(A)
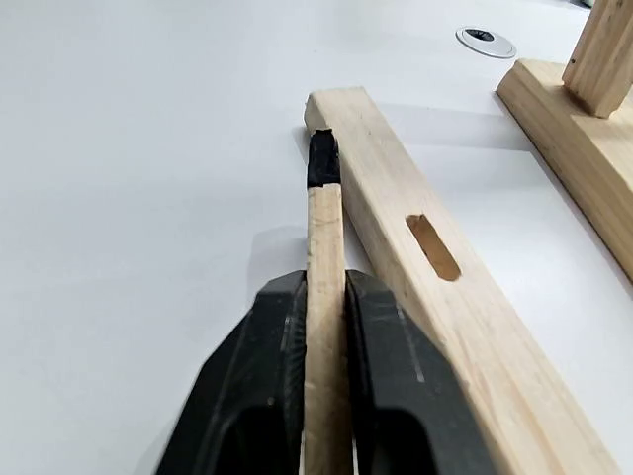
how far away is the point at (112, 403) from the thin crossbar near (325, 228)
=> Approximately 8.3 cm.
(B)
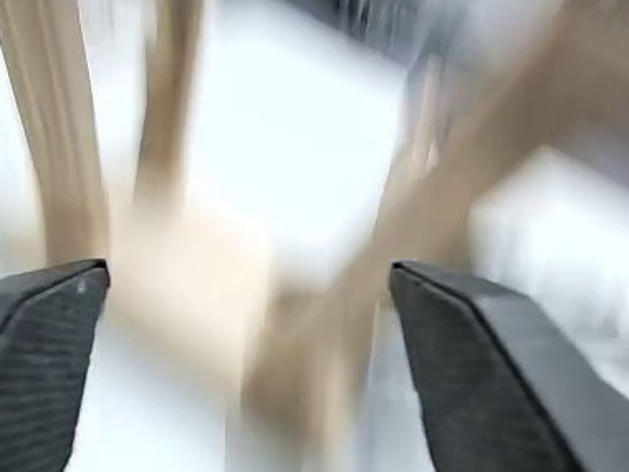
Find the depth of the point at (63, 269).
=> Close to 8.5 cm.
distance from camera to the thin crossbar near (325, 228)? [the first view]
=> Its depth is about 9.6 cm.
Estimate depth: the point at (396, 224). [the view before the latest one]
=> Roughly 12.0 cm.
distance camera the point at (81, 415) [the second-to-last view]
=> The depth is 8.7 cm.
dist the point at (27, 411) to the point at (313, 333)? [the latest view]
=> They're about 19.3 cm apart.
